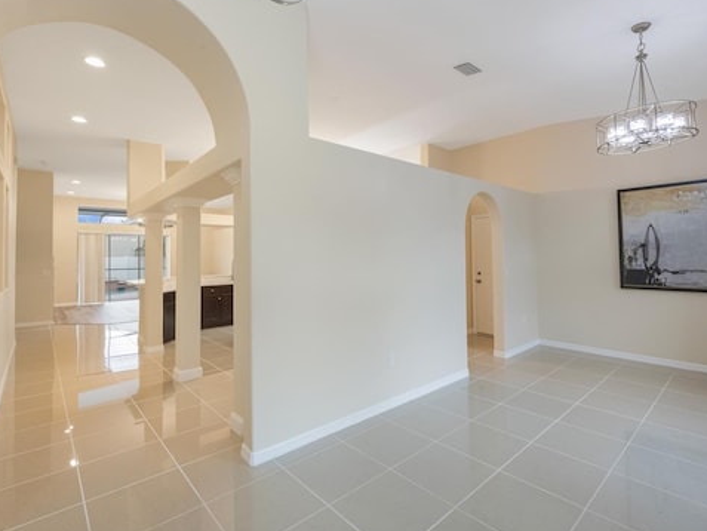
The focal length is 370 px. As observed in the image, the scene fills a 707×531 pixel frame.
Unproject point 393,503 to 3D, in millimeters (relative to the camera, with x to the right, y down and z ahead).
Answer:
(240, 1366, 2188)

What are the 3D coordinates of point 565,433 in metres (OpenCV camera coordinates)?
(1.70, 1.33, 2.92)

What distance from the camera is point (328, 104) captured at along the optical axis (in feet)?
15.0

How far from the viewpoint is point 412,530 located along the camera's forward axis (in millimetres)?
1979

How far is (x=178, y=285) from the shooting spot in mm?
4350

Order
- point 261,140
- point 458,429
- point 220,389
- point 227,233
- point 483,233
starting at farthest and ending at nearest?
point 227,233
point 483,233
point 220,389
point 458,429
point 261,140

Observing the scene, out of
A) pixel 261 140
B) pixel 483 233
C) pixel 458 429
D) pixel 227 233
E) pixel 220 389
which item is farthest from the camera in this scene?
pixel 227 233

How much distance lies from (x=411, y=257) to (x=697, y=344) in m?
3.79

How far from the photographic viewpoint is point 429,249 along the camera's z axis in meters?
3.87

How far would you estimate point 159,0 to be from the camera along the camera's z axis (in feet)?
7.27

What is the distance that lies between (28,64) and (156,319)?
3.45 m

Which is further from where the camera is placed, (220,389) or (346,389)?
(220,389)

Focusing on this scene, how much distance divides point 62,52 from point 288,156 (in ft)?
7.83

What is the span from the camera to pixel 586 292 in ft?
17.0

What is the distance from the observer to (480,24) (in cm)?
292

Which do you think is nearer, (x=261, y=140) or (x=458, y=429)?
(x=261, y=140)

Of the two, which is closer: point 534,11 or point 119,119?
point 534,11

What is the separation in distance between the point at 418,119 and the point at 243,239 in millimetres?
3510

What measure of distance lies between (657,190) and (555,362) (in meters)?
2.56

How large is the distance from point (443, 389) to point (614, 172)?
12.4 feet

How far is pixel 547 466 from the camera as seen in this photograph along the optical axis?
8.20ft

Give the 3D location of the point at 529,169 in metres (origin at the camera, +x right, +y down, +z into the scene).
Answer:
(2.82, -1.54, 5.63)

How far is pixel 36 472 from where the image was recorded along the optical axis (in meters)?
2.61
